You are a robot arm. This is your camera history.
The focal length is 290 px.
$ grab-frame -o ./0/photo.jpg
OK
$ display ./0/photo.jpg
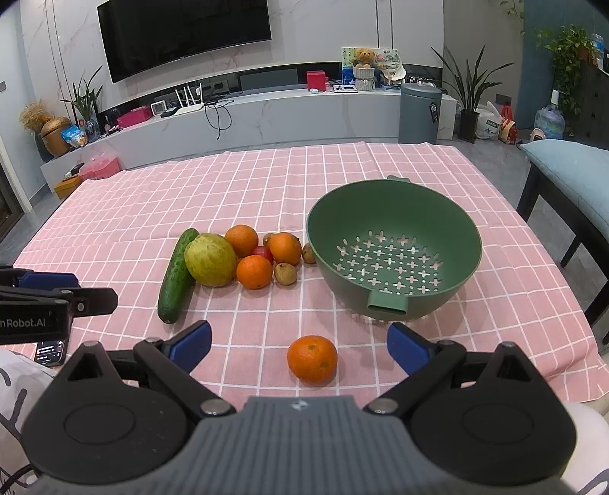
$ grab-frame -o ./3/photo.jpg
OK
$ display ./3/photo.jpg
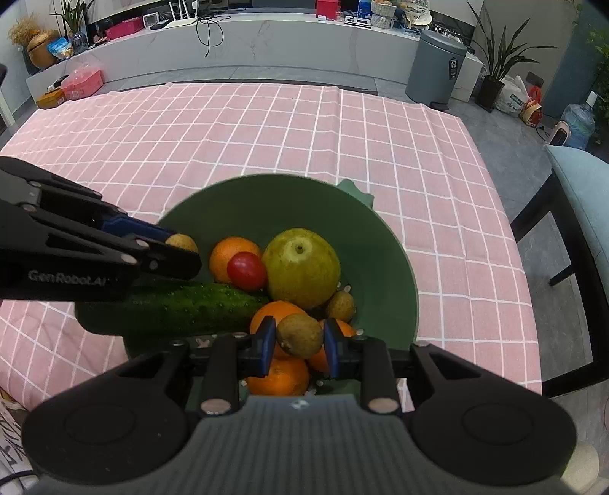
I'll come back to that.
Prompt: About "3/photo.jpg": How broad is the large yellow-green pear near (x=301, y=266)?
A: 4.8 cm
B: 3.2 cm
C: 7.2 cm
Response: A

